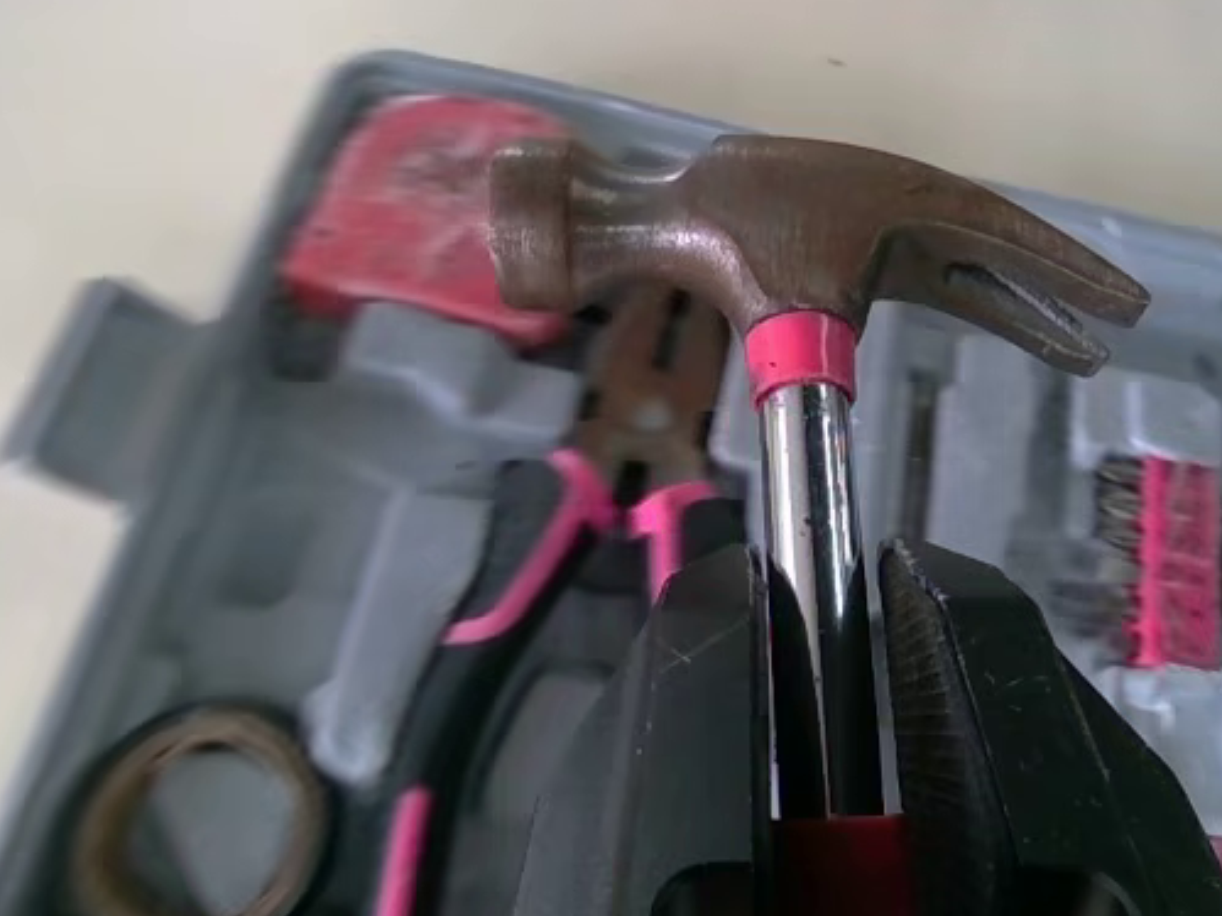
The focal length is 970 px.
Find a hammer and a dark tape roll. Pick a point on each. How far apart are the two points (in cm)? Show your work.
Hammer: at (792, 231), depth ≈ 10.8 cm
Dark tape roll: at (111, 914), depth ≈ 15.7 cm
Difference in the image plane ≈ 14.7 cm
Depth difference = 15.7 - 10.8 = 4.9 cm
Total distance = sqrt(difference in the image plane^2 + depth difference^2) = sqrt(14.7^2 + 4.9^2) = 15.5 cm
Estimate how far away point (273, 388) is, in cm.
19.8
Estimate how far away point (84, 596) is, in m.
0.19
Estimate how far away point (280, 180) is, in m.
0.21
